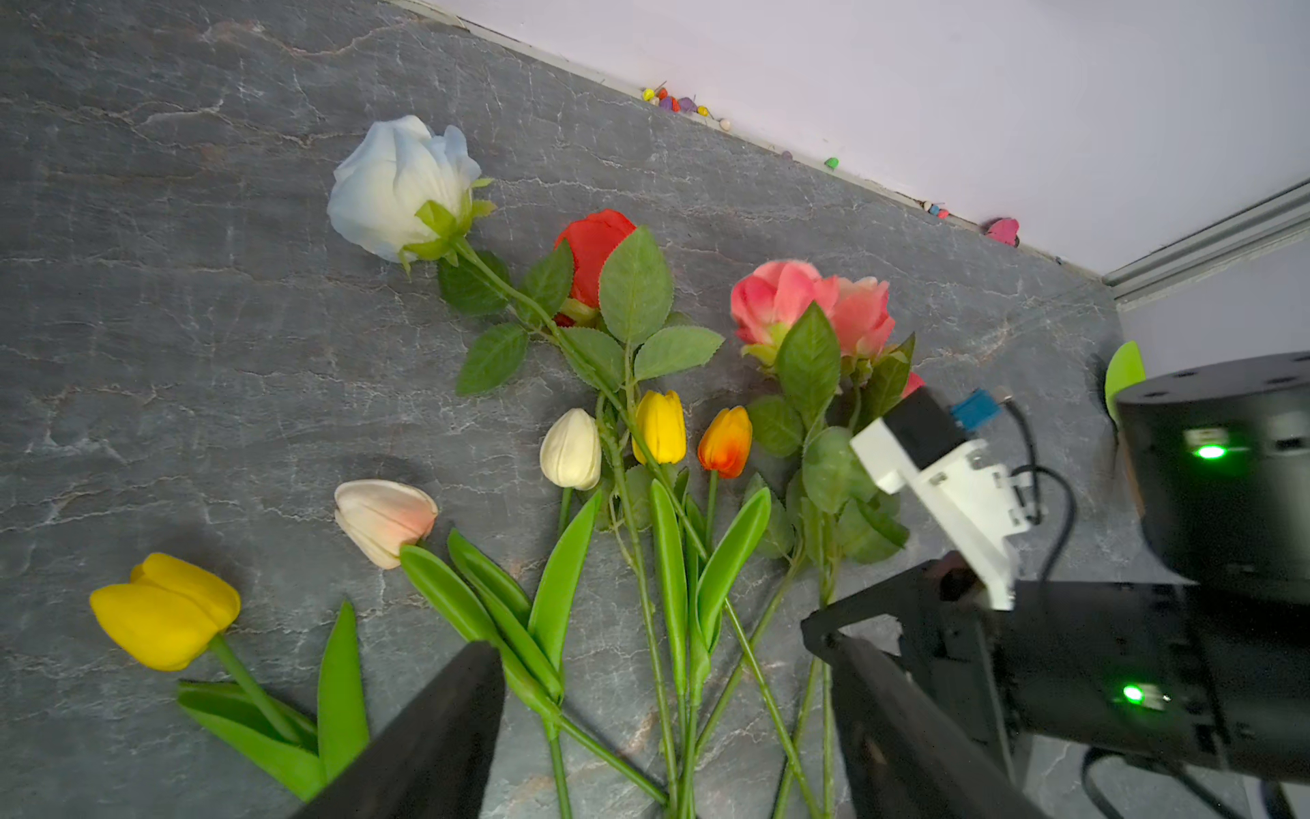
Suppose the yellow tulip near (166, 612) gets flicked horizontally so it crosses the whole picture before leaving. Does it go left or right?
right
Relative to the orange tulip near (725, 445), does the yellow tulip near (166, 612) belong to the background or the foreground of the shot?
the foreground
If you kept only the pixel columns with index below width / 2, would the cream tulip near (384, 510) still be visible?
yes
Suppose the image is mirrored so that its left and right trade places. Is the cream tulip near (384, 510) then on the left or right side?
right
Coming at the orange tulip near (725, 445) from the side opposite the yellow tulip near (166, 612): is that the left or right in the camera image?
right
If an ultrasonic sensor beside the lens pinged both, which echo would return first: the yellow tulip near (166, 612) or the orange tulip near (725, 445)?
the yellow tulip
